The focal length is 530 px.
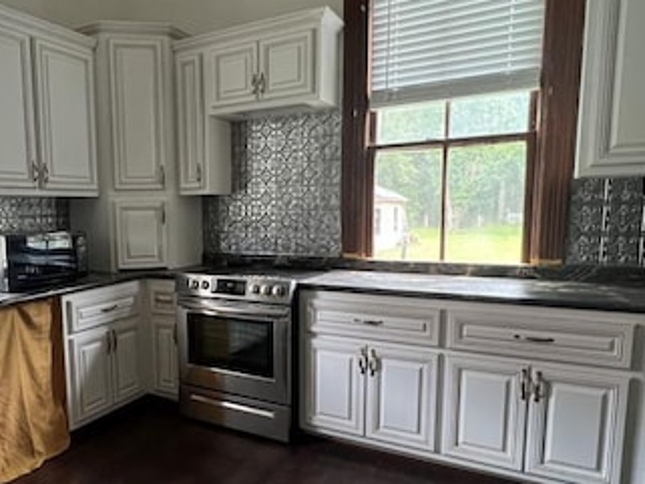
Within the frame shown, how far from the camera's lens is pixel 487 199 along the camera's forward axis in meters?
3.18

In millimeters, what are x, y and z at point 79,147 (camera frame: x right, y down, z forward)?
(-1496, -587, 3005)

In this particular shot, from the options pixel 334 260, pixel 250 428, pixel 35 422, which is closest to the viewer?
pixel 35 422

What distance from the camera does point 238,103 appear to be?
10.5 feet

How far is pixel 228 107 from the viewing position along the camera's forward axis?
3.23 meters

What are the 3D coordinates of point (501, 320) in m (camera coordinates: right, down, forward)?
(0.74, 0.35, 2.56)

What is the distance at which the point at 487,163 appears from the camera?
3.18 metres

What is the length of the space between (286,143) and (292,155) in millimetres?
89

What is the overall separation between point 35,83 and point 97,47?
0.56 metres

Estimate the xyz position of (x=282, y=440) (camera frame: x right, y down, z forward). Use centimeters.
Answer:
(-24, 108, 282)

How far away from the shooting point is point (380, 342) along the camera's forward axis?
2732 mm

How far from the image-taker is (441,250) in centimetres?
324

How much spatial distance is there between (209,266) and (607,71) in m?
2.34

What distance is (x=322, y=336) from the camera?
111 inches

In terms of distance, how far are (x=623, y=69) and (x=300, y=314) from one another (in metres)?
1.75

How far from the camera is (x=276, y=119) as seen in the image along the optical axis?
348 cm

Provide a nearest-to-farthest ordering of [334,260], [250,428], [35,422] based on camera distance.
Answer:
[35,422], [250,428], [334,260]

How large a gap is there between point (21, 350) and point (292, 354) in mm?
1406

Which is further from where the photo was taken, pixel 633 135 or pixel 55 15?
pixel 55 15

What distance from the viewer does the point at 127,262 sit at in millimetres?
3191

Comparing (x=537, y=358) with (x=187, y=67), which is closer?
(x=537, y=358)

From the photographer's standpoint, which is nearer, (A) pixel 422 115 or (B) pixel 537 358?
(B) pixel 537 358

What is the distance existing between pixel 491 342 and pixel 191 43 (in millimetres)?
2404
